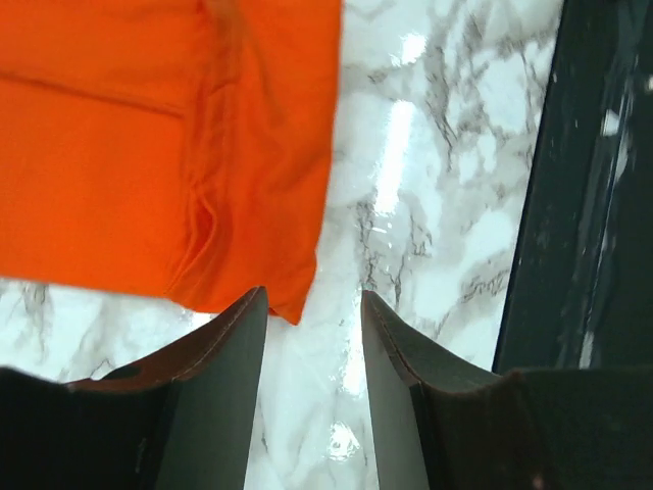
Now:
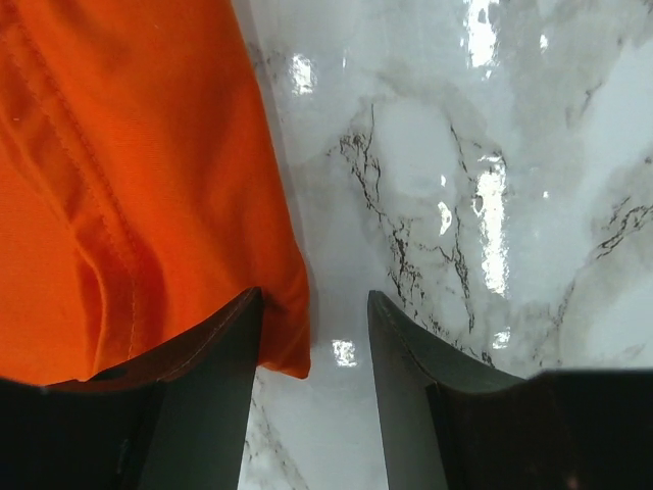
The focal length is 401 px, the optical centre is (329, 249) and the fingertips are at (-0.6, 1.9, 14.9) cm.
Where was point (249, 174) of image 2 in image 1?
[313, 200]
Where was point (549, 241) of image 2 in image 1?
[441, 287]
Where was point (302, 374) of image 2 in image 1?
[295, 321]
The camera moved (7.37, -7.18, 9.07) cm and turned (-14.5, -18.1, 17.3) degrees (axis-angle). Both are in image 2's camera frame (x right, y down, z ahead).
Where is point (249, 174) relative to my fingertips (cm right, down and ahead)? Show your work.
Match in image 1: (313, 200)
Lens distortion: small
Corrected for the turn = (313, 200) rotated by (14.5, 18.1, -17.3) degrees = (412, 76)
Parallax in x = 412 - 249 = 163 px
Pixels from centre = 412 - 329 = 83 px
Depth = (focal length * move right - pixels from centre * move ahead) / parallax = (401 * 7.37 - 83 * 9.07) / 163 = (2955.37 - 752.81) / 163 = 2202.56 / 163 = 13.5 cm
Right of the camera = (x - centre x) * depth / focal length = (249 - 329) * 13.5 / 401 = -2.7 cm
Down from the camera = (y - centre y) * depth / focal length = (174 - 249) * 13.5 / 401 = -2.5 cm
From the fingertips = (right, down, depth) - fingertips = (-2.7, -2.5, 13.5) - (-0.6, 1.9, 14.9) = (-2.1, -4.4, -1.4) cm
Is that point where the fingertips would close? no
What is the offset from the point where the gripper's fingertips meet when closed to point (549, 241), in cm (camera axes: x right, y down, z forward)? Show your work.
Match in image 1: (441, 287)
Lens distortion: small
Corrected for the turn = (441, 287) rotated by (14.5, 18.1, -17.3) degrees = (590, 120)
Parallax in y = 120 - 241 = -121 px
Pixels from centre = 120 - 249 = -129 px
Depth = (focal length * move down - pixels from centre * move ahead) / parallax = (401 * (-7.18) - (-129) * 9.07) / (-121) = (-2879.18 - (-1170.03)) / (-121) = -1709.15 / (-121) = 14.1 cm
Right of the camera = (x - centre x) * depth / focal length = (549 - 329) * 14.1 / 401 = 7.7 cm
Down from the camera = (y - centre y) * depth / focal length = (241 - 249) * 14.1 / 401 = -0.3 cm
From the fingertips = (right, down, depth) - fingertips = (7.7, -0.3, 14.1) - (-0.6, 1.9, 14.9) = (8.3, -2.2, -0.8) cm
Is that point where the fingertips would close? no
